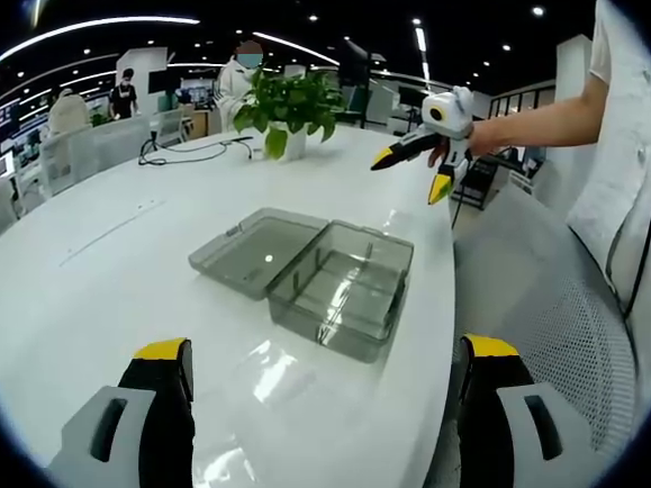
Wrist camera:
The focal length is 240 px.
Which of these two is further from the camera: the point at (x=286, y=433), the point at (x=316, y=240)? the point at (x=316, y=240)
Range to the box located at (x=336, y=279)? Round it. roughly 11 inches
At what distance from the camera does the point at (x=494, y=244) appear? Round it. roughly 11 inches
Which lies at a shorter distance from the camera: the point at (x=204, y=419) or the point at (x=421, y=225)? the point at (x=204, y=419)
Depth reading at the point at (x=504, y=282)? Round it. roughly 9 inches
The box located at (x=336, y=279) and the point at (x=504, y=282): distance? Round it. roughly 9 inches
